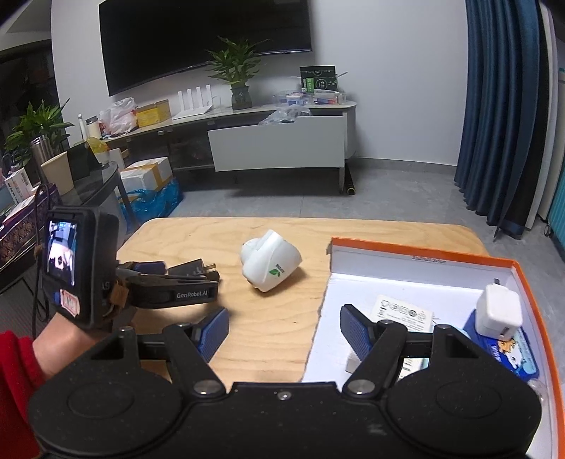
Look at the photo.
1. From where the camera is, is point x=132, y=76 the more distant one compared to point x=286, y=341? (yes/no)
yes
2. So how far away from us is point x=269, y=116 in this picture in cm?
Looks like 107.6 centimetres.
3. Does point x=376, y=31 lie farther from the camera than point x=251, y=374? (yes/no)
yes
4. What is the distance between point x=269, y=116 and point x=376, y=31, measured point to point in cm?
About 80.2 centimetres apart.
